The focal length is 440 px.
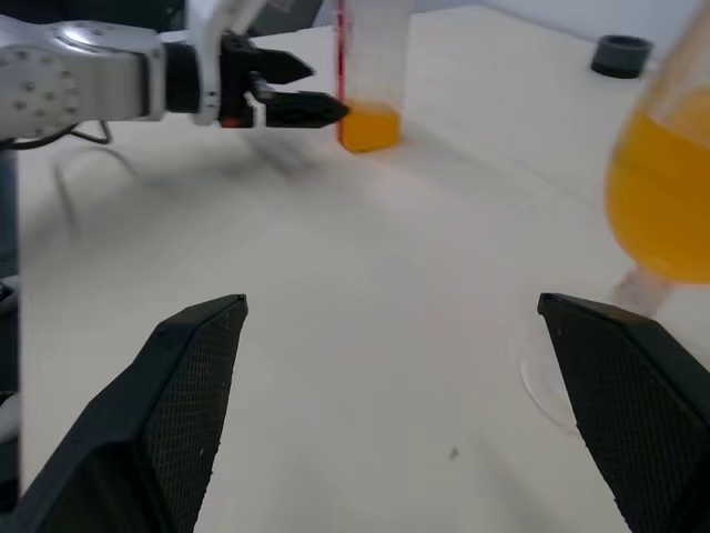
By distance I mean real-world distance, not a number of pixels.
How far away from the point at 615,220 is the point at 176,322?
0.16m

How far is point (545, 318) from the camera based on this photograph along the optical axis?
0.338 feet

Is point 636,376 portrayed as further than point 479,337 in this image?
No

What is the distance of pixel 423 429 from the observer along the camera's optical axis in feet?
0.69

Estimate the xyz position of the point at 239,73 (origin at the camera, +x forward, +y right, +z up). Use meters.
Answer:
(0.343, -0.091, 0.152)

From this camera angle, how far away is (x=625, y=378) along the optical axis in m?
0.07

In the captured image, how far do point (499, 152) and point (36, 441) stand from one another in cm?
40.5

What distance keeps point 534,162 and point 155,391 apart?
40.6cm

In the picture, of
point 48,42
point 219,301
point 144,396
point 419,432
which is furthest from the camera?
point 48,42

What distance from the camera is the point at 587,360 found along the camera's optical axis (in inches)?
3.32

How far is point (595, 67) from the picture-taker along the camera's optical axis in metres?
0.58

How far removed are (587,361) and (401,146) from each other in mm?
364

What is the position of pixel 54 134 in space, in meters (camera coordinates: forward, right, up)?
(0.320, -0.222, 0.098)

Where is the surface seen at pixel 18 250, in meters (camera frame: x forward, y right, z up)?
(0.300, -0.234, 0.011)

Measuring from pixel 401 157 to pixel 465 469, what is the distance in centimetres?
28.6

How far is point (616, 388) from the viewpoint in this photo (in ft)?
0.25

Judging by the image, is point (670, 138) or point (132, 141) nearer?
point (670, 138)

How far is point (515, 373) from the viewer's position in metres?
0.23

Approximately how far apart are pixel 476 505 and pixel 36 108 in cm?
34.7

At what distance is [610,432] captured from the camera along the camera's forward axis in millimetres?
76

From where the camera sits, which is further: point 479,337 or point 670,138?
point 479,337

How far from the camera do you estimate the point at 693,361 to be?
0.07 m

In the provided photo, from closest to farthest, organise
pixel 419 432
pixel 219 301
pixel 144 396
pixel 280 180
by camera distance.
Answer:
pixel 144 396, pixel 219 301, pixel 419 432, pixel 280 180
